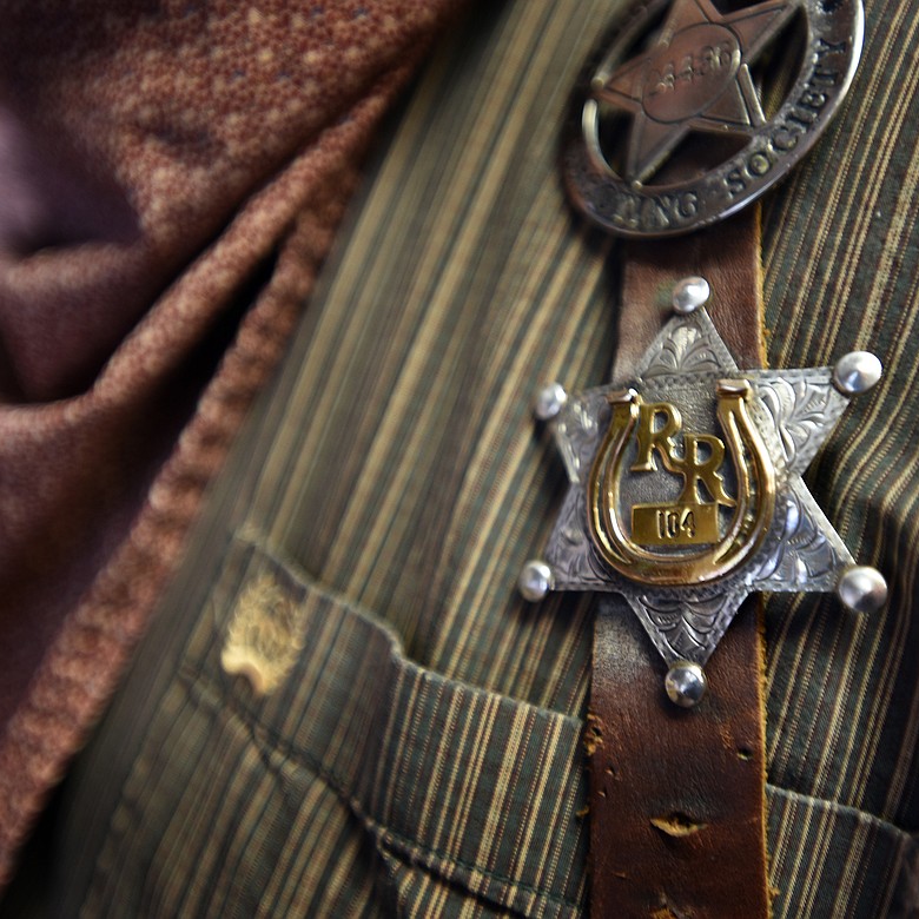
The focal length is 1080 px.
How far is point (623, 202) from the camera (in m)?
0.208
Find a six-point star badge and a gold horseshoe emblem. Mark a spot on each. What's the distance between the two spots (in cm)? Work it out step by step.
Six-point star badge: at (700, 489), depth: about 18.2 cm
Gold horseshoe emblem: at (689, 504), depth: about 18.2 cm
Difference in the image plane: about 0.3 cm
Depth difference = 18.2 - 18.2 = 0.0 cm
Distance = sqrt(difference in the image plane^2 + depth difference^2) = sqrt(0.3^2 + 0.0^2) = 0.3 cm
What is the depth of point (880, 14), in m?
0.192
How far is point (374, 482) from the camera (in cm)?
24.8
